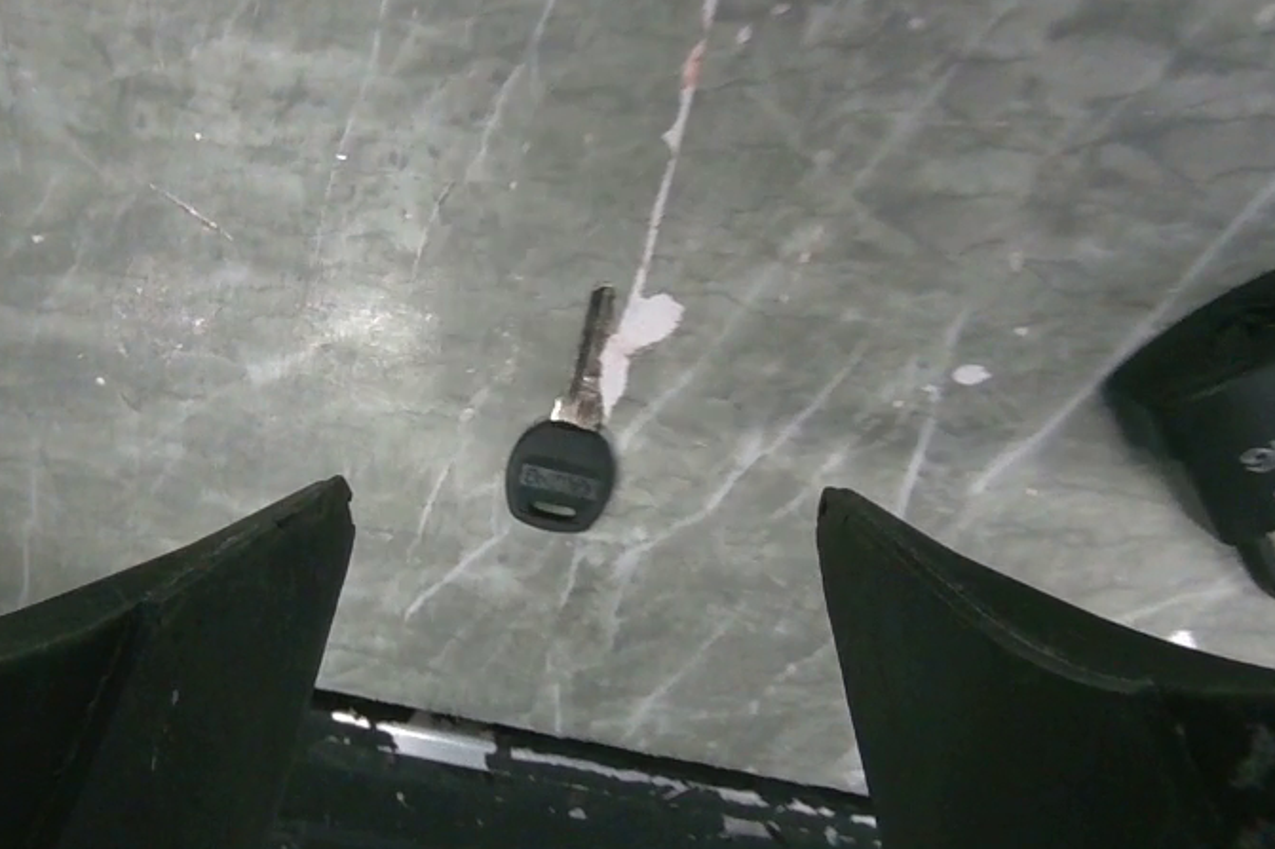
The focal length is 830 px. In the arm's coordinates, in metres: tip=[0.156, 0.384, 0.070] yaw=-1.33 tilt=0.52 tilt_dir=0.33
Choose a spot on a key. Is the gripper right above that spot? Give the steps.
Key: pixel (559, 460)
Going straight down, the gripper lands at: (601, 394)
Error right in the image ≈ -0.010 m
Error up in the image ≈ -0.017 m
Image right, in the arm's axes = (cos(yaw), sin(yaw)) = (cos(-1.33), sin(-1.33)) = (0.238, -0.971)
Image up, in the arm's axes = (-sin(yaw), cos(yaw)) = (0.971, 0.238)
Move = error right × image right + error up × image up = -0.010 × (0.238, -0.971) + (-0.017) × (0.971, 0.238) = (-0.019, 0.006) m
New position = tip + move = (0.156, 0.384) + (-0.019, 0.006) = (0.137, 0.390) m
Distance to move = √((-0.019)² + 0.006²) = 0.01992 m
Lined up (within 0.02 m)? 0.01992 < 0.02, so yes
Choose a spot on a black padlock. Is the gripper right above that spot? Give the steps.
Black padlock: pixel (1258, 394)
Going straight down, the gripper lands at: (601, 394)
Error right in the image ≈ 0.140 m
Error up in the image ≈ 0.010 m
Image right, in the arm's axes = (cos(yaw), sin(yaw)) = (cos(-1.33), sin(-1.33)) = (0.238, -0.971)
Image up, in the arm's axes = (-sin(yaw), cos(yaw)) = (0.971, 0.238)
Move = error right × image right + error up × image up = 0.140 × (0.238, -0.971) + 0.010 × (0.971, 0.238) = (0.043, -0.134) m
New position = tip + move = (0.156, 0.384) + (0.043, -0.134) = (0.199, 0.250) m
Distance to move = √(0.043² + (-0.134)²) = 0.141 m
Lined up (within 0.02 m)? 0.141 ≥ 0.02, so no
